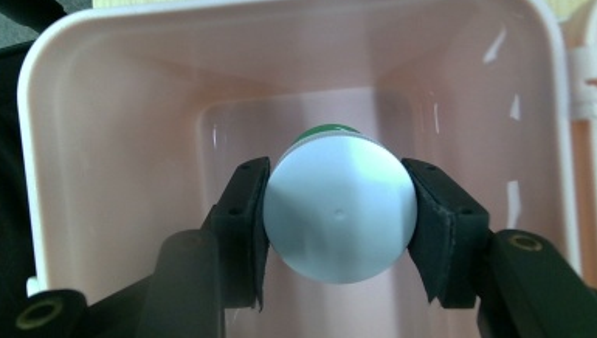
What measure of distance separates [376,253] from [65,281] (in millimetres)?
100

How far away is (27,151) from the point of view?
104 mm

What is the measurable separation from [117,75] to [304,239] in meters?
0.103

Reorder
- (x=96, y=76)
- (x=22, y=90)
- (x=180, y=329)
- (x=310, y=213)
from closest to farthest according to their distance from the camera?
(x=180, y=329) → (x=310, y=213) → (x=22, y=90) → (x=96, y=76)

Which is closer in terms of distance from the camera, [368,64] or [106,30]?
[106,30]

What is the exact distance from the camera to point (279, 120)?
221 millimetres

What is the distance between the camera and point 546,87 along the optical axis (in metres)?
0.099

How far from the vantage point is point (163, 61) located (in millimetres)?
141

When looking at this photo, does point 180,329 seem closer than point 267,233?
Yes

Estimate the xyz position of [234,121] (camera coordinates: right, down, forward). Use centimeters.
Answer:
(-4.2, -3.1, 22.4)

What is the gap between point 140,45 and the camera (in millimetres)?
123

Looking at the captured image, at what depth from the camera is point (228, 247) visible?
74 mm

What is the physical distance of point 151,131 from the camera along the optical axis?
0.172 meters

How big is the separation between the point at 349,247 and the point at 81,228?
0.097 metres

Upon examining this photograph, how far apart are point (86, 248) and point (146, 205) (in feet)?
0.147

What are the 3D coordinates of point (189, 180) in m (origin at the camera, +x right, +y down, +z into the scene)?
(-0.070, 0.007, 0.219)

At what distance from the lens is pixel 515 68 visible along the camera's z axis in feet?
0.370

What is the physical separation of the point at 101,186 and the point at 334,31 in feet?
0.353

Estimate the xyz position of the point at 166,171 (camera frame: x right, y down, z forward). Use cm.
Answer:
(-7.3, 0.1, 18.8)

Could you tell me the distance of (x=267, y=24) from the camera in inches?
4.54

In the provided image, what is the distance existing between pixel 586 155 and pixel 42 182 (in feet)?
0.541

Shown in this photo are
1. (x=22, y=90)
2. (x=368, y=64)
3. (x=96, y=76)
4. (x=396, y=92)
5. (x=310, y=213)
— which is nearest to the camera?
(x=310, y=213)
